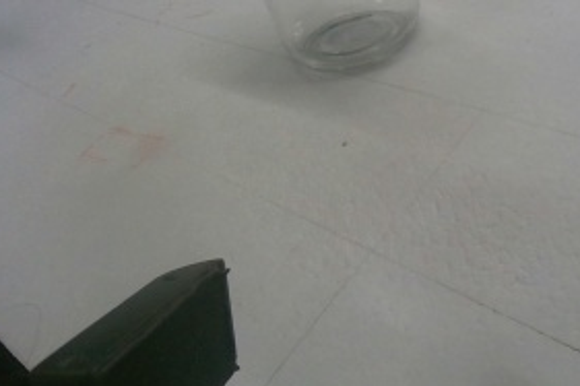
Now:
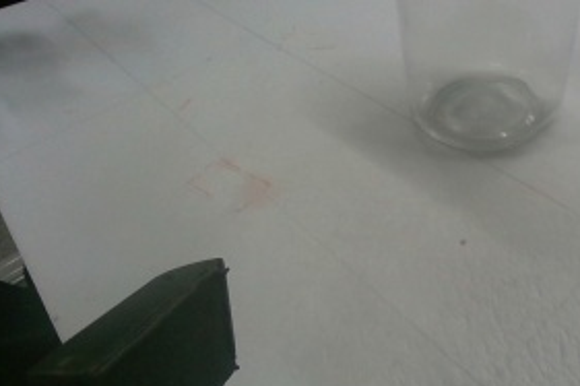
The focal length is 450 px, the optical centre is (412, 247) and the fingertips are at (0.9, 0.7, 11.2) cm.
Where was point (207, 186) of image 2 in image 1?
[101, 154]
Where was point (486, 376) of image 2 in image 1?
[373, 242]
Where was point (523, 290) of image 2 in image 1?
[400, 168]
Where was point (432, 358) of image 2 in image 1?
[324, 239]
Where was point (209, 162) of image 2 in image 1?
[101, 133]
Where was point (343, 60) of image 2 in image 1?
[220, 22]
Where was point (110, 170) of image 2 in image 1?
[1, 161]
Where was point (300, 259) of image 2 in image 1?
[197, 191]
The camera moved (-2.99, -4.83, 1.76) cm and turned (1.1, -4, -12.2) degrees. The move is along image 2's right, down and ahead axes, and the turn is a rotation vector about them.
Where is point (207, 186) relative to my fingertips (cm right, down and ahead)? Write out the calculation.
In image 1: (101, 154)
Lens distortion: small
Without the rotation = (101, 154) rotated by (-1.1, 4, 12.2) degrees = (171, 109)
Parallax in y = 109 - 186 = -77 px
Pixels from centre = 109 - 247 = -138 px
Depth = (focal length * move down - pixels from centre * move ahead) / parallax = (450 * (-4.83) - (-138) * 1.76) / (-77) = (-2173.5 - (-242.88)) / (-77) = -1930.62 / (-77) = 25.1 cm
Right of the camera = (x - centre x) * depth / focal length = (207 - 412) * 25.1 / 450 = -11.4 cm
Down from the camera = (y - centre y) * depth / focal length = (186 - 247) * 25.1 / 450 = -3.4 cm
Offset = (right, down, depth) - fingertips = (-11.4, -3.4, 25.1) - (0.9, 0.7, 11.2) = (-12.3, -4.1, 13.9) cm
Between the fingers? no
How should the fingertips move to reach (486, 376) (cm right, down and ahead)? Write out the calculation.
In image 1: (373, 242)
Lens distortion: small
Without the rotation = (373, 242) rotated by (-1.1, 4, 12.2) degrees = (405, 246)
Parallax in y = 246 - 376 = -130 px
Pixels from centre = 246 - 247 = -1 px
Depth = (focal length * move down - pixels from centre * move ahead) / parallax = (450 * (-4.83) - (-1) * 1.76) / (-130) = (-2173.5 - (-1.76)) / (-130) = -2171.74 / (-130) = 16.7 cm
Right of the camera = (x - centre x) * depth / focal length = (486 - 412) * 16.7 / 450 = 2.7 cm
Down from the camera = (y - centre y) * depth / focal length = (376 - 247) * 16.7 / 450 = 4.8 cm
Offset = (right, down, depth) - fingertips = (2.7, 4.8, 16.7) - (0.9, 0.7, 11.2) = (1.8, 4.1, 5.5) cm
Between the fingers? no
